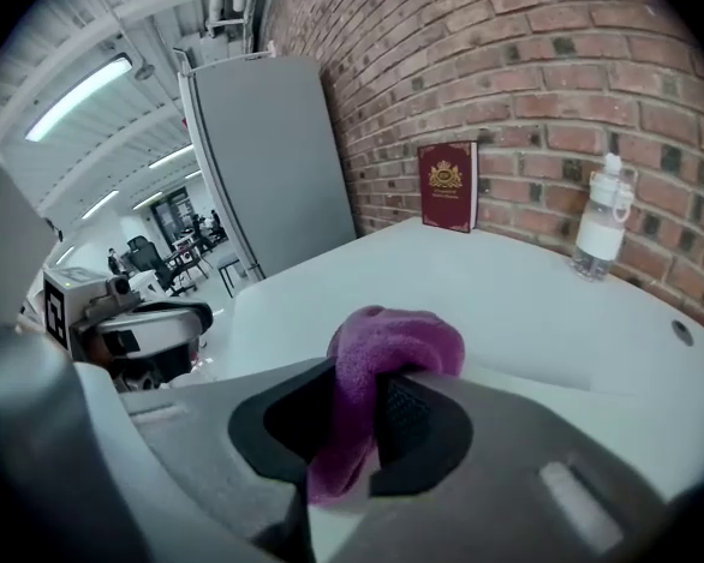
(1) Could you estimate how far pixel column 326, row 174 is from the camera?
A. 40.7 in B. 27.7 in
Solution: B
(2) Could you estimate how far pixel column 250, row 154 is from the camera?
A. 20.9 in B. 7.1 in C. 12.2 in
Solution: A
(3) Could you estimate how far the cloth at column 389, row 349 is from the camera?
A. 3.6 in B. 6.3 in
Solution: A
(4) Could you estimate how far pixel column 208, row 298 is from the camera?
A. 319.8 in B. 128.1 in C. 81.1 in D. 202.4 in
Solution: C
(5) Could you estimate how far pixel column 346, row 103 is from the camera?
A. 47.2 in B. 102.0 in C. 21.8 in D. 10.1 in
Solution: C
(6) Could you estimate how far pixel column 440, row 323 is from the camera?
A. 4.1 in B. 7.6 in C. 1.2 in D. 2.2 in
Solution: A
